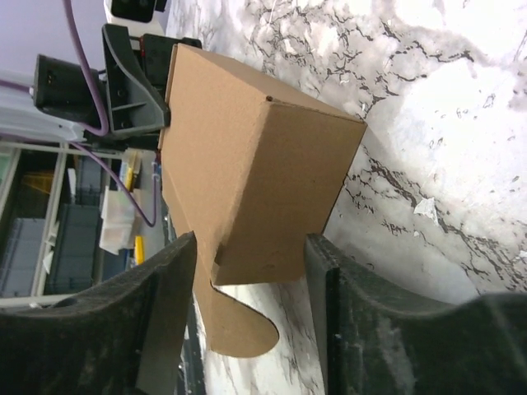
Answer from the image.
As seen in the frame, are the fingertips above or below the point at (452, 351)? In the frame, the fingertips are above the point at (452, 351).
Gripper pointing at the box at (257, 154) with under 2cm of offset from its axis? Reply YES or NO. NO.
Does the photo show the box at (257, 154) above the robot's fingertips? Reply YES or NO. YES.
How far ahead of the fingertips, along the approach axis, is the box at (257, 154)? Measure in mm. The remaining forward travel before the fingers are even with the box at (257, 154) is 16mm.
